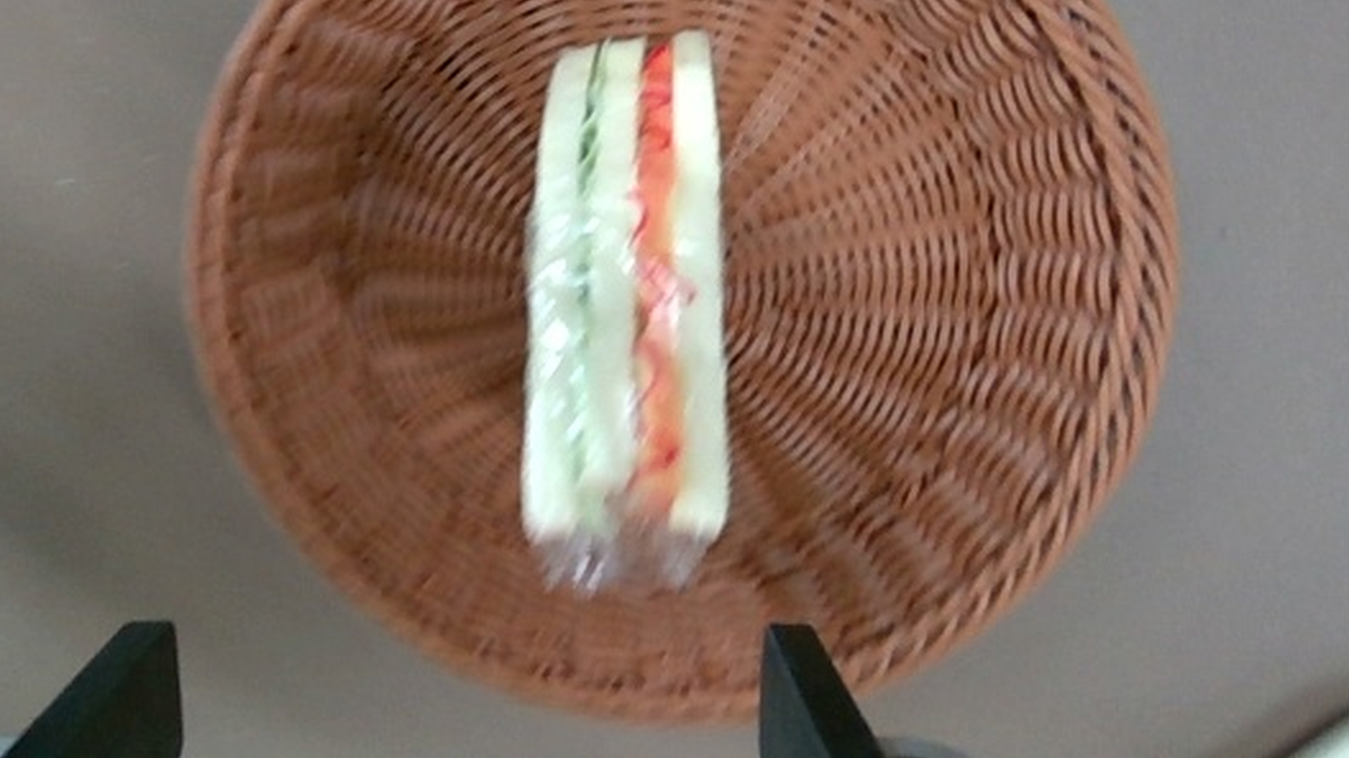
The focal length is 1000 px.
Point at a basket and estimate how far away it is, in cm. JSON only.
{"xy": [945, 177], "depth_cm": 31.6}
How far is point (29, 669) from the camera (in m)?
0.437
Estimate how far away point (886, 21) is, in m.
0.306
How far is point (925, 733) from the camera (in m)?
0.393
